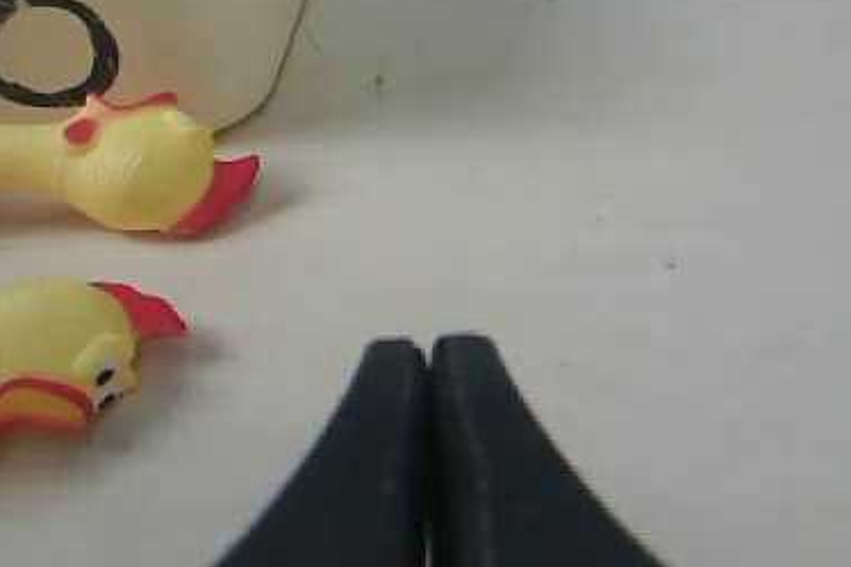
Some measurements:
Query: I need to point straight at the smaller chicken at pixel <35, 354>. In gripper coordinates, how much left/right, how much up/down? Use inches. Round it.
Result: In the gripper frame, pointing the fingers straight at the smaller chicken at pixel <35, 354> calls for a shift of 5 in left and 4 in down.
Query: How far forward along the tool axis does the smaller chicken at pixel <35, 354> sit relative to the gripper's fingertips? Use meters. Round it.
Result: The smaller chicken at pixel <35, 354>: 0.19 m.
